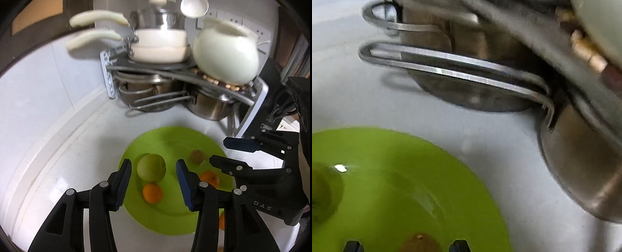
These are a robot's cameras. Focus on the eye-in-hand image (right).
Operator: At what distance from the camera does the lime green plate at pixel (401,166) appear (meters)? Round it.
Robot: 0.23
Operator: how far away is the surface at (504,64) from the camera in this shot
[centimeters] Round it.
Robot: 25
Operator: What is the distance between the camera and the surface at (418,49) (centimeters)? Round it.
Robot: 24
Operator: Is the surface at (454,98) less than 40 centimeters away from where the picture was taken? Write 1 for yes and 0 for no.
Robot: 1
